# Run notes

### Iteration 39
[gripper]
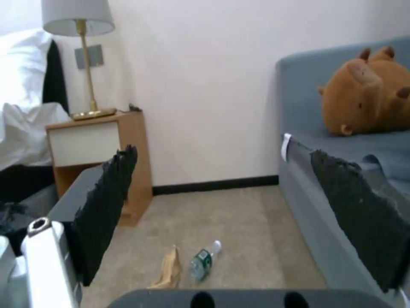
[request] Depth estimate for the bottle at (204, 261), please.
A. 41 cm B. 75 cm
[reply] B
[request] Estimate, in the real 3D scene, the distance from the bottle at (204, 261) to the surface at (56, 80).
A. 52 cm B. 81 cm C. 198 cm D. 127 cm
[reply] D

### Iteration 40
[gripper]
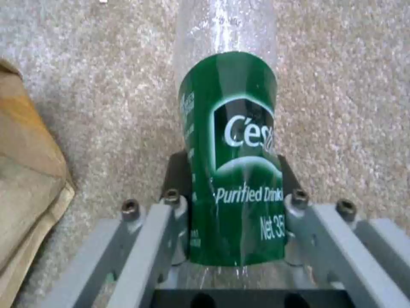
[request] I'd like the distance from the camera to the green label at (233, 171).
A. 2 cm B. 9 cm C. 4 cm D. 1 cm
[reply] B
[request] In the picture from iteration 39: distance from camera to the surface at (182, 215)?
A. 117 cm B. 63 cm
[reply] A
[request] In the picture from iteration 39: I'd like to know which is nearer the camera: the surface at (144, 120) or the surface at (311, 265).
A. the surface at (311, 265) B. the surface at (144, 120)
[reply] A

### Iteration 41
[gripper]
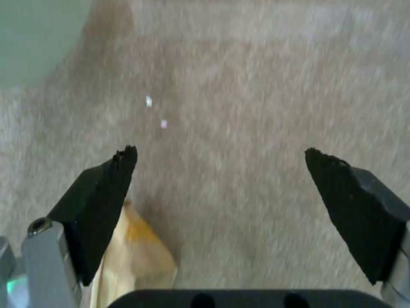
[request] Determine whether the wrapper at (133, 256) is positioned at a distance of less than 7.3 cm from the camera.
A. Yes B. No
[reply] B
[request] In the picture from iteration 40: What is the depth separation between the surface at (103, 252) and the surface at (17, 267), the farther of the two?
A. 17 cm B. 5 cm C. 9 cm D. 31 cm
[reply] B
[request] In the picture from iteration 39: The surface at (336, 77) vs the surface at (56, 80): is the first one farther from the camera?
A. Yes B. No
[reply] B

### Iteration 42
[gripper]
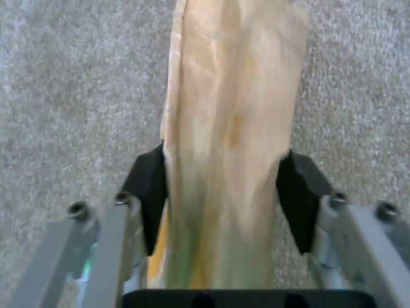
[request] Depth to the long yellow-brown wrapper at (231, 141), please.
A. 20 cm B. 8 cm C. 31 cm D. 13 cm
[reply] D
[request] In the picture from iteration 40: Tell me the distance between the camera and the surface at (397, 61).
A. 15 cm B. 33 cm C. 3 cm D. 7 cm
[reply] A
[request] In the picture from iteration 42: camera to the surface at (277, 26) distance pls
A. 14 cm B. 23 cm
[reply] A
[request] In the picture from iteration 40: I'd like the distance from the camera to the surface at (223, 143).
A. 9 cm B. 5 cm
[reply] A
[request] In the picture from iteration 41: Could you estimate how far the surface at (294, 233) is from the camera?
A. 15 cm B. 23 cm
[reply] B
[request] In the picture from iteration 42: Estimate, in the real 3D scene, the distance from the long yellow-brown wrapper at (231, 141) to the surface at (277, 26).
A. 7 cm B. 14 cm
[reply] A
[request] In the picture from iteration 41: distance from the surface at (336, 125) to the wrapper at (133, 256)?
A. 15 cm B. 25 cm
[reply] B
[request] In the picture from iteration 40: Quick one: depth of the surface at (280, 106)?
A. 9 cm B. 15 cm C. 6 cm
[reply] B
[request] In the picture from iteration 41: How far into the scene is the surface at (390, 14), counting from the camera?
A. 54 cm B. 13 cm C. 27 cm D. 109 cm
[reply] C
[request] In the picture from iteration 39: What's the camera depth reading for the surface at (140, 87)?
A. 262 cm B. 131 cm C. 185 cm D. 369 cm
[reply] B
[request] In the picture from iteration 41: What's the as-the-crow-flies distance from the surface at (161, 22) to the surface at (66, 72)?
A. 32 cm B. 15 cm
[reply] B
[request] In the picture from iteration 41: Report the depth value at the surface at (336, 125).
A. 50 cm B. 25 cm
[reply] B
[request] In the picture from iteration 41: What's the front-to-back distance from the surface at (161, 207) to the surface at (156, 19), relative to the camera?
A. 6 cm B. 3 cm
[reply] A
